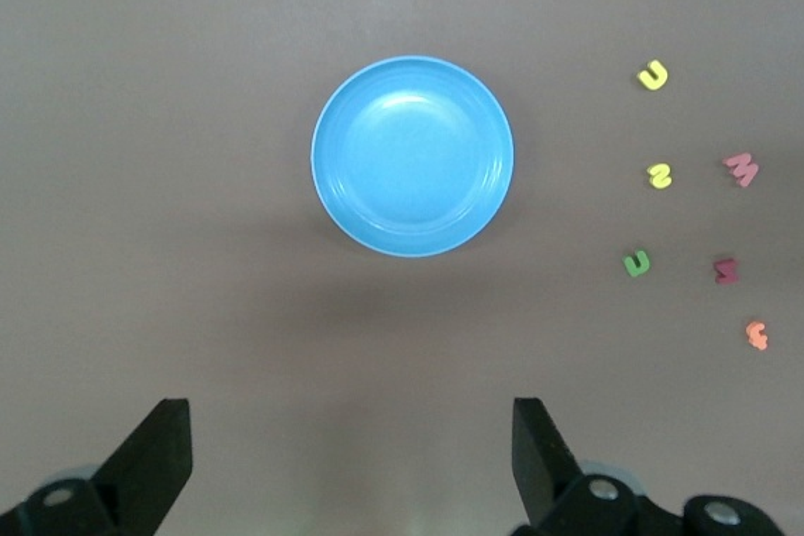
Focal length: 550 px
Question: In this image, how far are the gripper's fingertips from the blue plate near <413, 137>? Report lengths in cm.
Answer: 40.9

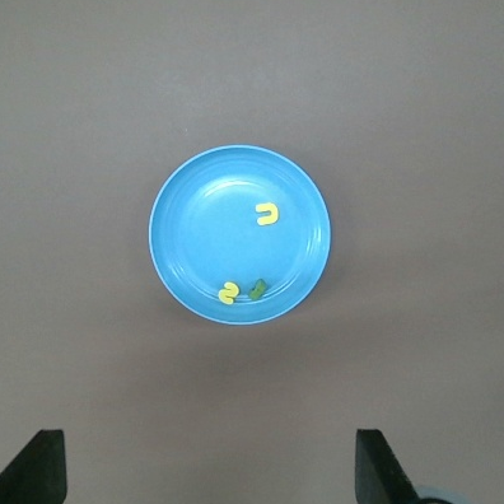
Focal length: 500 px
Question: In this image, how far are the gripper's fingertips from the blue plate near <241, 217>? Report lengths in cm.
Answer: 40.3

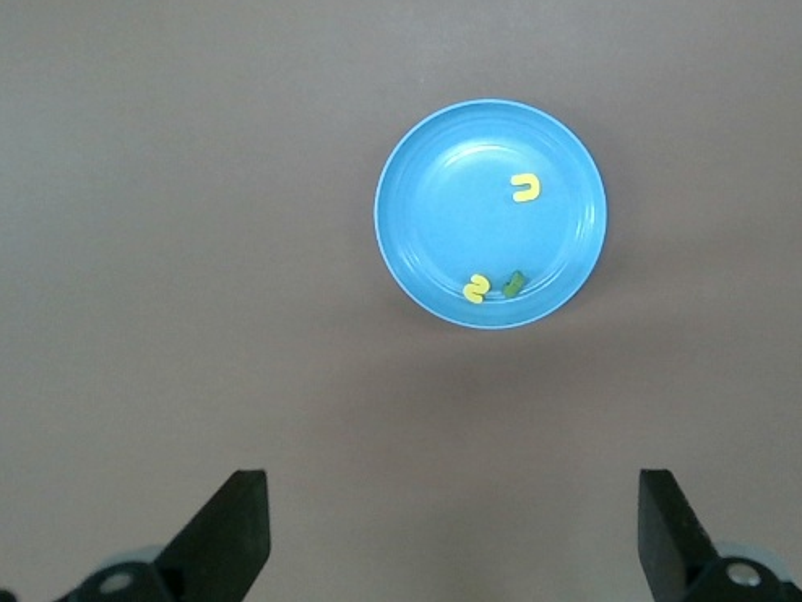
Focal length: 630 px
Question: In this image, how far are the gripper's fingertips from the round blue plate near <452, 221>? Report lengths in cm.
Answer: 40.2

